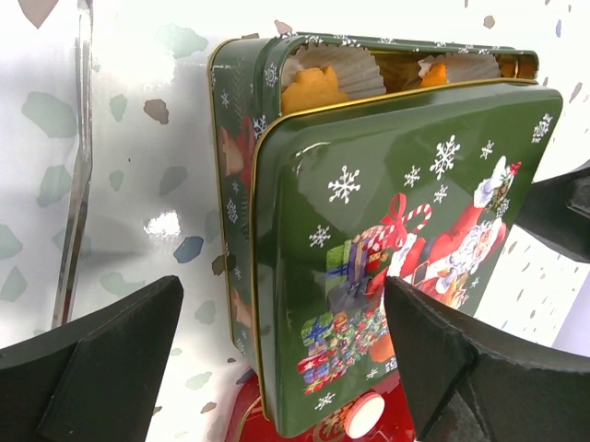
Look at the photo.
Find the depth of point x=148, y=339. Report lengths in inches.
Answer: 5
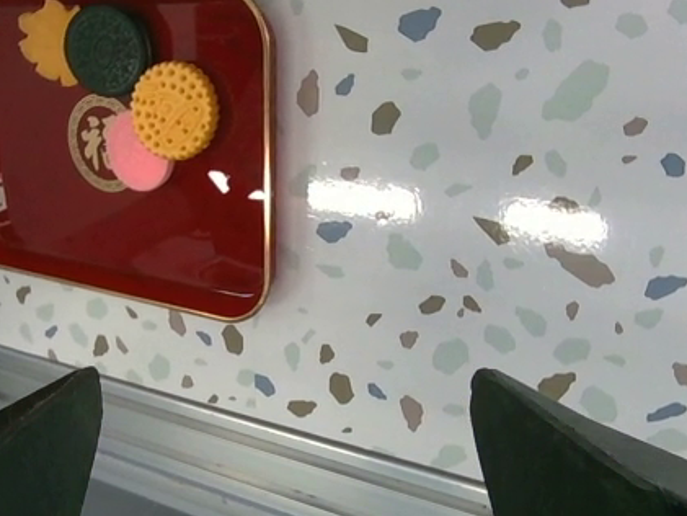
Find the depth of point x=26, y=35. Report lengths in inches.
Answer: 13
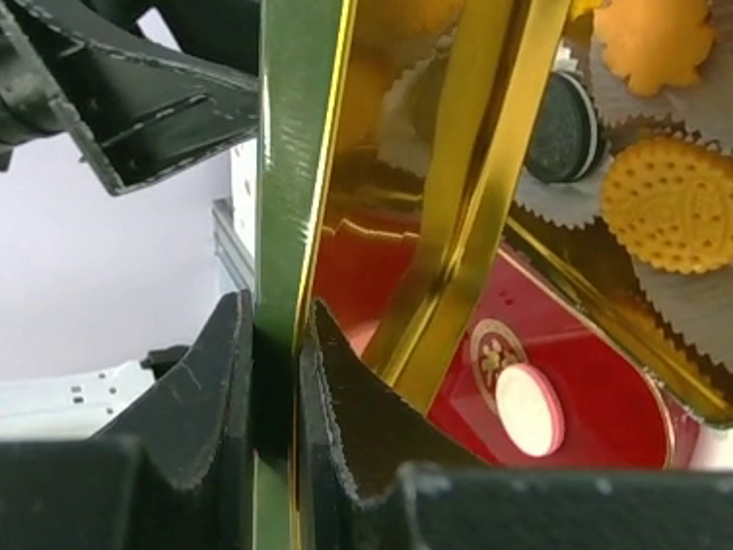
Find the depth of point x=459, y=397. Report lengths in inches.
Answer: 18
